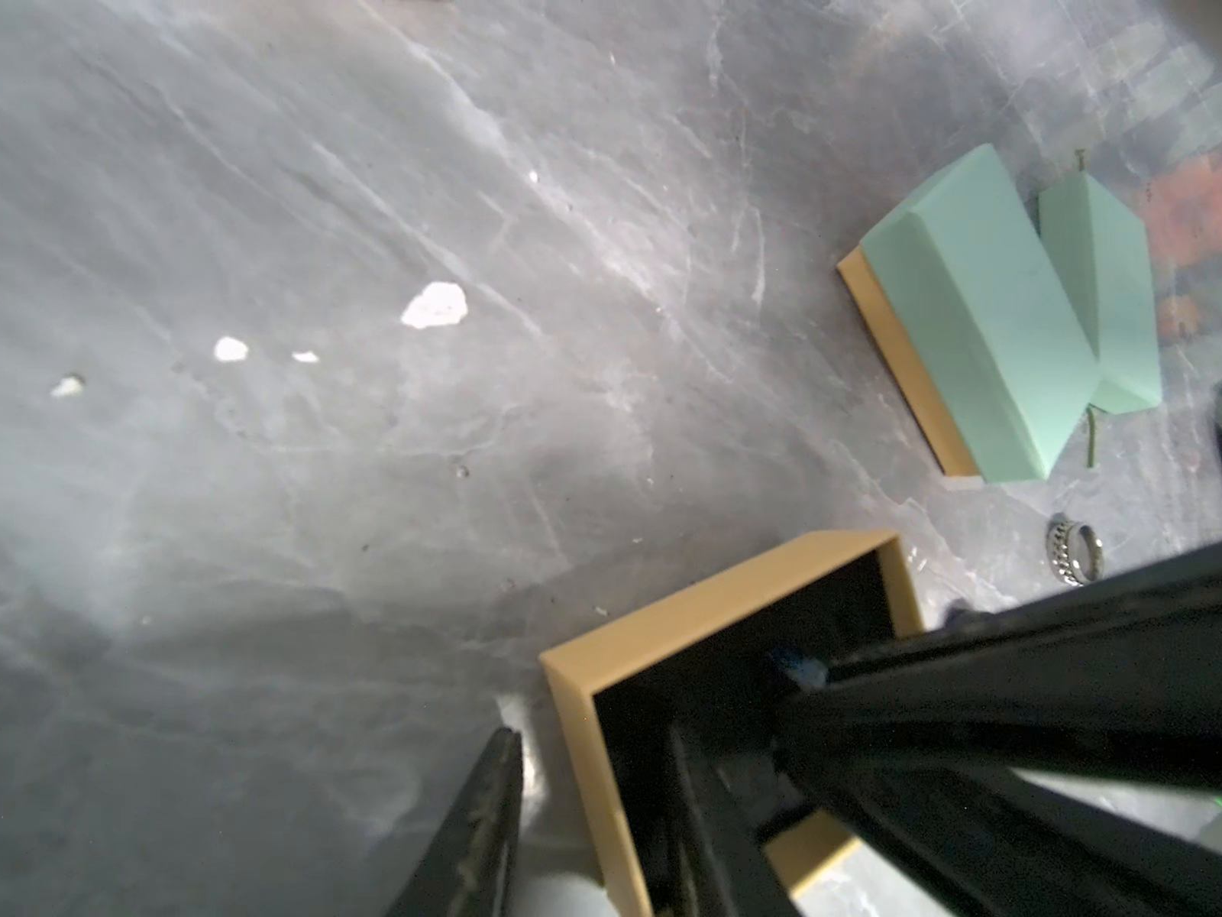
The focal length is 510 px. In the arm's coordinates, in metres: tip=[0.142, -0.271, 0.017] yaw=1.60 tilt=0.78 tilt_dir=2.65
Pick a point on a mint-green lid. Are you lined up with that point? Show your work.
Mint-green lid: pixel (988, 317)
Going straight down, the gripper lands at: (602, 752)
Gap right in the image: about 0.107 m
Gap up in the image: about 0.093 m
Image right, in the arm's axes = (cos(yaw), sin(yaw)) = (cos(1.60), sin(1.60)) = (-0.029, 1.000)
Image up, in the arm's axes = (-sin(yaw), cos(yaw)) = (-1.000, -0.029)
Move = gap right * image right + gap up * image up = 0.107 * (-0.029, 1.000) + 0.093 * (-1.000, -0.029) = (-0.096, 0.104) m
Goal = tip + move = (0.142, -0.271) + (-0.096, 0.104) = (0.046, -0.167) m
Distance to move = sqrt((-0.096)^2 + 0.104^2) = 0.142 m
Lined up (within 0.02 m)? 0.142 >= 0.02, so no
